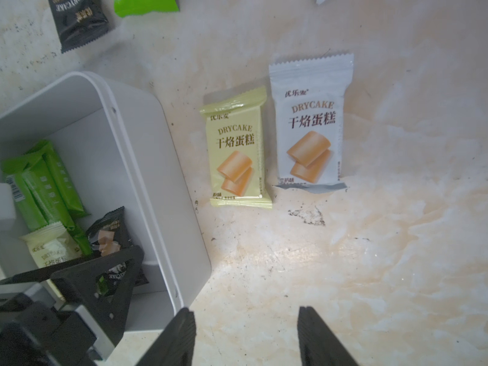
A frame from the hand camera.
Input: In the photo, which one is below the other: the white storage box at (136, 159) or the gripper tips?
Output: In the photo, the gripper tips are below the white storage box at (136, 159).
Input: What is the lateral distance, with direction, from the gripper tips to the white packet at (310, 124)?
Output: It's 0.042 m to the right.
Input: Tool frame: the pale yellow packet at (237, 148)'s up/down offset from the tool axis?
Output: Offset is 0.044 m up.
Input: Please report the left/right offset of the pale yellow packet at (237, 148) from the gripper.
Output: It's 0.010 m to the left.
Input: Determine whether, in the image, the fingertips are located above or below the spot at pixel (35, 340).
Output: The fingertips appear above the spot at pixel (35, 340) in the image.
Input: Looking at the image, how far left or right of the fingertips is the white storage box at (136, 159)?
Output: Maybe 0.078 m to the left.
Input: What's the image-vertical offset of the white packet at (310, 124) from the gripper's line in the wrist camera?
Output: Offset is 0.063 m up.
